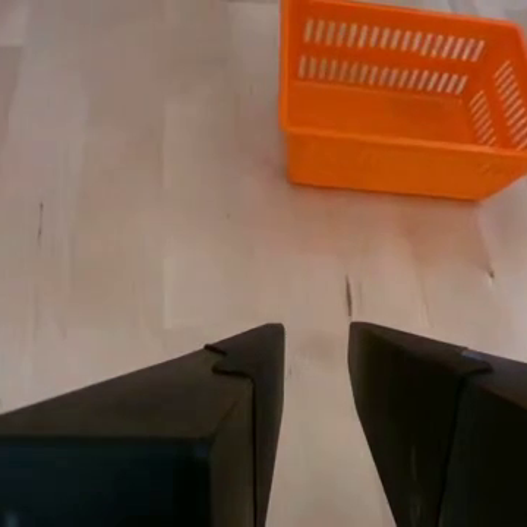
With depth held fixed, what translation aligns the gripper with the orange basket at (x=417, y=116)? Report lengths in centimeters.
9.4 cm right, 4.2 cm up.
If the end effector travels 40 cm straight along where it's pointed, does it stop short of the orange basket?
No.
